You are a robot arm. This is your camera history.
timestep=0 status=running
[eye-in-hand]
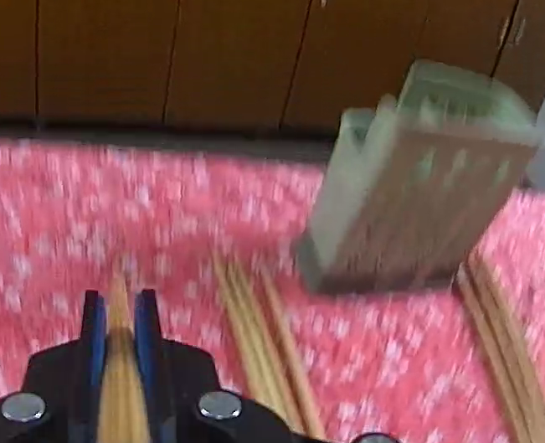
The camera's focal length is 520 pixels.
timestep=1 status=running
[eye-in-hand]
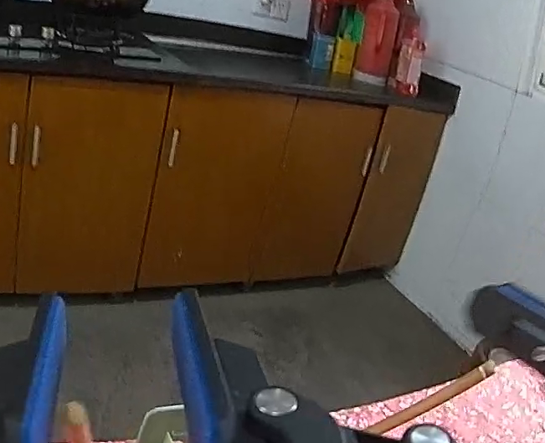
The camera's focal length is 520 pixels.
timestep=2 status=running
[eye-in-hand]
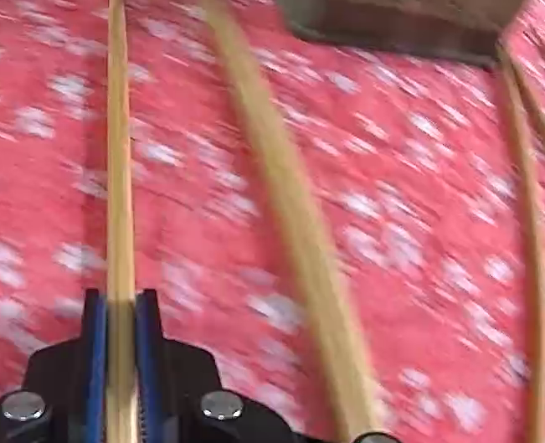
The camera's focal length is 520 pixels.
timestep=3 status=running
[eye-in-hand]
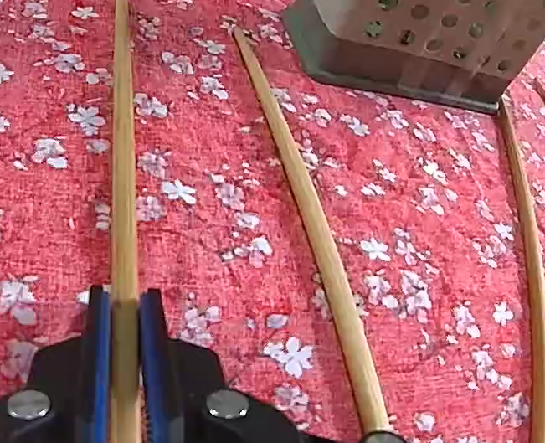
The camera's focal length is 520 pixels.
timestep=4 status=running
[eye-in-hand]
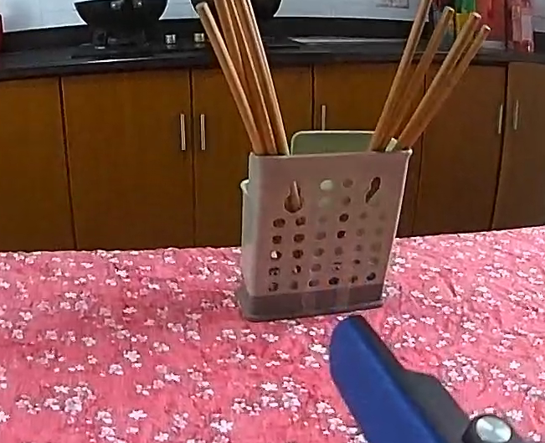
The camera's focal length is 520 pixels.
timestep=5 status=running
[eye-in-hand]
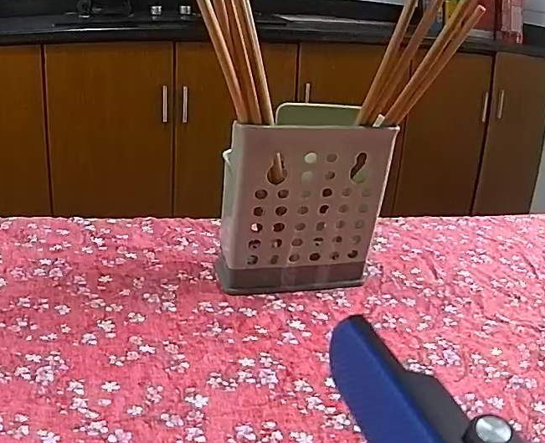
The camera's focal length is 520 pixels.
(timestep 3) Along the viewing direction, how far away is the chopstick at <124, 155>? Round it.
around 15 cm
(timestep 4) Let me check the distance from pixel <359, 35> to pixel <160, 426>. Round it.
around 206 cm
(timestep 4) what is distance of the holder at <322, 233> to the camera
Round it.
around 41 cm
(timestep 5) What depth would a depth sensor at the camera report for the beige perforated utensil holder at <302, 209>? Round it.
around 41 cm
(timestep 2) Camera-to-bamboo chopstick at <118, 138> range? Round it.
around 15 cm
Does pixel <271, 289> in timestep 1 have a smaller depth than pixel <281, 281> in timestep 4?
no
